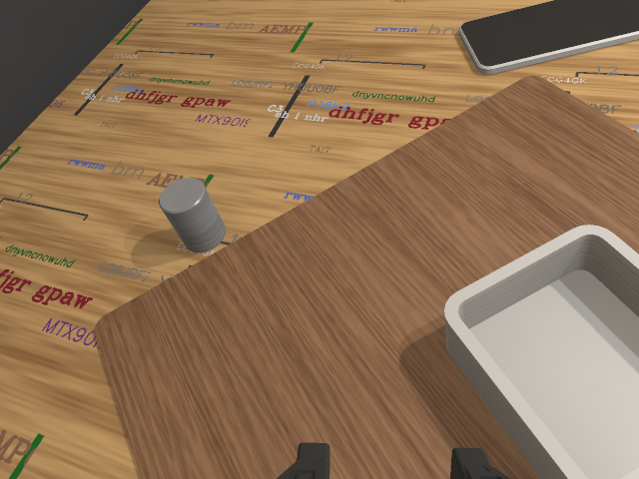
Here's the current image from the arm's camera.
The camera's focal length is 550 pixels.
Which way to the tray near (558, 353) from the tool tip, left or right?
right
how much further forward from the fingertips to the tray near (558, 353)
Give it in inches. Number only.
5.1
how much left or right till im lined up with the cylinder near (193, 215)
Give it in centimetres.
left 11.4
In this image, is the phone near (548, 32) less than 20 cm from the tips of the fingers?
no
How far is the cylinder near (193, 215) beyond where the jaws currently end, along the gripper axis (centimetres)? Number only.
21.4
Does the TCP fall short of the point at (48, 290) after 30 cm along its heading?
no
